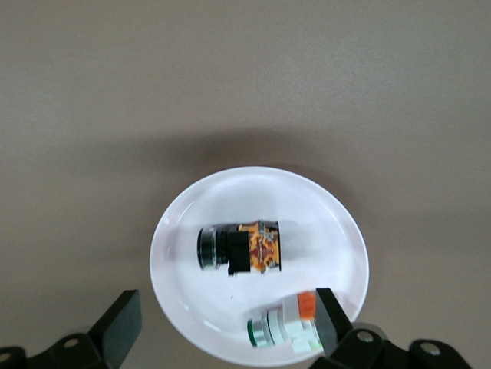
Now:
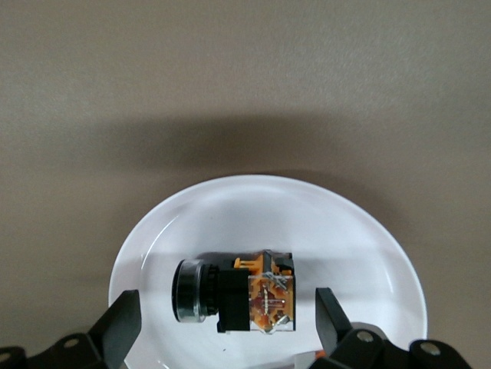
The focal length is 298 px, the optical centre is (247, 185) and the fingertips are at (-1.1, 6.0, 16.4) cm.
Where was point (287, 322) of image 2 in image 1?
[275, 266]
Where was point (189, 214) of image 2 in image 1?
[205, 196]
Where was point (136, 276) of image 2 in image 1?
[168, 243]
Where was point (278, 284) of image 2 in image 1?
[268, 238]
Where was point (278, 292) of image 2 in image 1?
[268, 244]
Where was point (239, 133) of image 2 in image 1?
[239, 140]
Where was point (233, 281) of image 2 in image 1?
[238, 239]
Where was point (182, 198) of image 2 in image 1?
[199, 186]
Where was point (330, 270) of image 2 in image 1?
[304, 233]
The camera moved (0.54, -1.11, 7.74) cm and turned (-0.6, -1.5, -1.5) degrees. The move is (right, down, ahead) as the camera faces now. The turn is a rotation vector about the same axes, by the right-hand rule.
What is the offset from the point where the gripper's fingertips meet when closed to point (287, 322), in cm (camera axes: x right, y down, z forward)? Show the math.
Same point in image 1: (275, 266)
Lens distortion: small
With the camera's turn undone = (275, 266) rotated by (0.6, 1.5, 1.5) degrees = (281, 264)
Disparity in y = 264 - 322 = -58 px
Pixels from centre = 264 - 185 = 79 px
Depth = (focal length * move down - pixels from centre * move ahead) / disparity = (298 * (-1.11) - 79 * 7.74) / (-58) = (-330.78 - 611.46) / (-58) = -942.24 / (-58) = 16.2 cm
Right of the camera = (x - centre x) * depth / focal length = (287 - 247) * 16.2 / 298 = 2.2 cm
Down from the camera = (y - centre y) * depth / focal length = (322 - 185) * 16.2 / 298 = 7.4 cm
From the fingertips = (right, down, depth) - fingertips = (2.2, 7.4, 16.2) - (-1.1, 6.0, 16.4) = (3.3, 1.4, -0.2) cm
Between the fingers? maybe
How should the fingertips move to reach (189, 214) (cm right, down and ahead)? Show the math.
Same point in image 1: (205, 196)
Lens distortion: small
With the camera's turn undone = (205, 196) rotated by (0.6, 1.5, 1.5) degrees = (213, 192)
Disparity in x = 213 - 189 = 24 px
Pixels from centre = 213 - 247 = -34 px
Depth = (focal length * move right - pixels from centre * move ahead) / disparity = (298 * 0.54 - (-34) * 7.74) / 24 = (160.92 - (-263.16)) / 24 = 424.08 / 24 = 17.7 cm
Right of the camera = (x - centre x) * depth / focal length = (189 - 247) * 17.7 / 298 = -3.4 cm
Down from the camera = (y - centre y) * depth / focal length = (214 - 185) * 17.7 / 298 = 1.7 cm
From the fingertips = (right, down, depth) - fingertips = (-3.4, 1.7, 17.7) - (-1.1, 6.0, 16.4) = (-2.3, -4.3, 1.3) cm
Between the fingers? no
